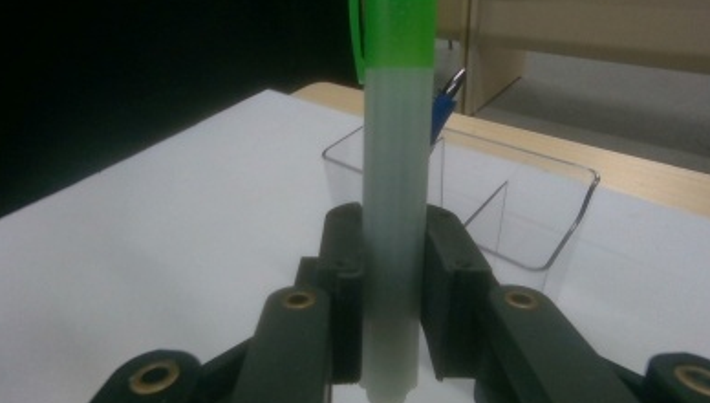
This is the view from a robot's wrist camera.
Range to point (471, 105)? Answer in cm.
approx. 182.7 centimeters
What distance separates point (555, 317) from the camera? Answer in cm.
approx. 6.5 centimeters
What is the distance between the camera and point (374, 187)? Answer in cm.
approx. 8.3 centimeters
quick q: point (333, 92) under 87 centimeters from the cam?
yes
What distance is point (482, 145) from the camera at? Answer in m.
approx. 0.217 meters
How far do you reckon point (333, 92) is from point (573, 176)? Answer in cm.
approx. 45.4 centimeters
